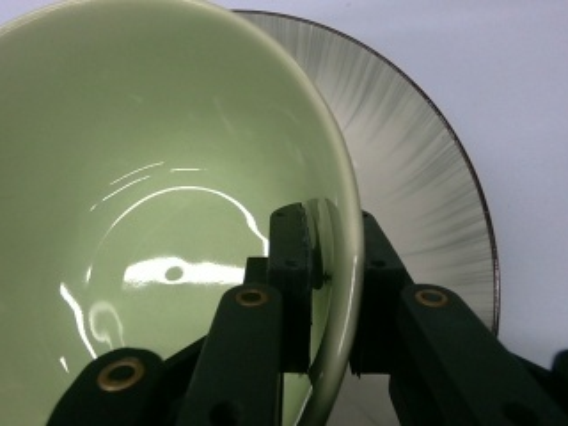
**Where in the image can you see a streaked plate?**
<430, 190>

